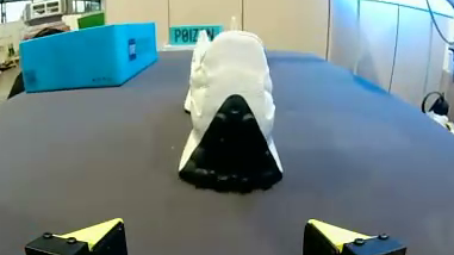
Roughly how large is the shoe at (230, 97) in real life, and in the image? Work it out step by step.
True size ≈ 12.7 cm
Edge pixels: (230, 31), (230, 191)
Size in the image = 191 − 31 = 160 px
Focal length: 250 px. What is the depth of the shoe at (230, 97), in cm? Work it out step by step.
Depth = focal length × true size ÷ size in the image = 250 × 12.7 ÷ 160 = 19.8 cm
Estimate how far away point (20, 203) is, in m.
0.17
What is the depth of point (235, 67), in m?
0.18
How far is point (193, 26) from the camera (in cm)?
184.9
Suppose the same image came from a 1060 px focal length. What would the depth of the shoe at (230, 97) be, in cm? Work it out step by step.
Depth = focal length × true size ÷ size in the image = 1060 × 12.7 ÷ 160 = 84.1 cm
